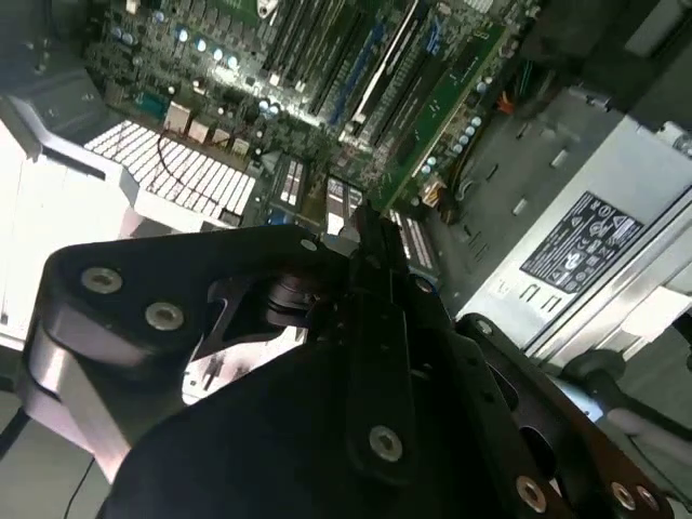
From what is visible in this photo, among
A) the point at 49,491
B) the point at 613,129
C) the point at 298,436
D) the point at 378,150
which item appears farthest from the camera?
the point at 49,491

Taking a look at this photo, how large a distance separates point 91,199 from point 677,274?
64.8cm

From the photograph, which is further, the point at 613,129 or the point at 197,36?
the point at 197,36

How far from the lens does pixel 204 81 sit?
35.8cm

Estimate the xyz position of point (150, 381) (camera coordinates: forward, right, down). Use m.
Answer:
(0.071, -0.032, 0.021)

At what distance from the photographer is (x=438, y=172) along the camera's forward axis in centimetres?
40.1

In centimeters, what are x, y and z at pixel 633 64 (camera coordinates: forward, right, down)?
(22.9, 15.6, -10.4)

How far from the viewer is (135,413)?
0.07 m

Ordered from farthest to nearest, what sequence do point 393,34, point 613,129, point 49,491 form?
point 49,491
point 393,34
point 613,129

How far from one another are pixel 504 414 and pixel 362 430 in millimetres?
32

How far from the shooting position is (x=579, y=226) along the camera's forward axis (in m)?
0.27

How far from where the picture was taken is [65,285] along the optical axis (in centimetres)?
7.0

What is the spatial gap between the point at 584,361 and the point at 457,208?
1.123 ft

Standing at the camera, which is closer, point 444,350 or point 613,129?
point 444,350

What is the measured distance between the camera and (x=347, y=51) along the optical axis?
0.34 meters

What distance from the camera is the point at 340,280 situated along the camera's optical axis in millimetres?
120

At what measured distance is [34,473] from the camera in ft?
5.02

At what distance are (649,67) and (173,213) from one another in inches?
10.86

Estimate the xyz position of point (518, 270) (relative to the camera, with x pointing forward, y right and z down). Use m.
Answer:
(0.286, 0.116, 0.010)

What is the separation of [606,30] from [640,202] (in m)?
0.10

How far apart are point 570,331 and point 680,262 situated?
141 mm

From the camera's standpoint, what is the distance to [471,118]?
1.221 ft
